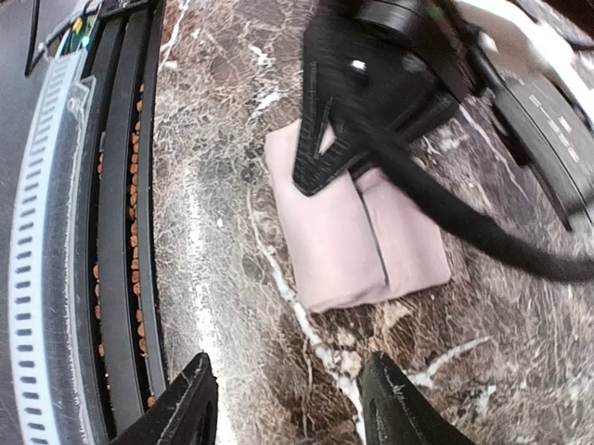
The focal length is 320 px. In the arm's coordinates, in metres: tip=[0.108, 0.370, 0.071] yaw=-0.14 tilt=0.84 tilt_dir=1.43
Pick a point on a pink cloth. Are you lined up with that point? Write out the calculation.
Pink cloth: at (368, 250)
Spot straight below the gripper: (290, 371)
Gap right in the picture ≈ 0.036 m
Gap up in the picture ≈ 0.055 m
Picture right, in the arm's axes = (cos(yaw), sin(yaw)) = (cos(-0.14), sin(-0.14)) = (0.990, -0.140)
Picture up, in the arm's axes = (-sin(yaw), cos(yaw)) = (0.140, 0.990)
Move = gap right × picture right + gap up × picture up = 0.036 × (0.990, -0.140) + 0.055 × (0.140, 0.990) = (0.043, 0.049) m
Target = tip + move = (0.108, 0.370) + (0.043, 0.049) = (0.151, 0.419) m
Length of the move = √(0.043² + 0.049²) = 0.065 m
Lined up (within 0.02 m)? 0.065 ≥ 0.02, so no
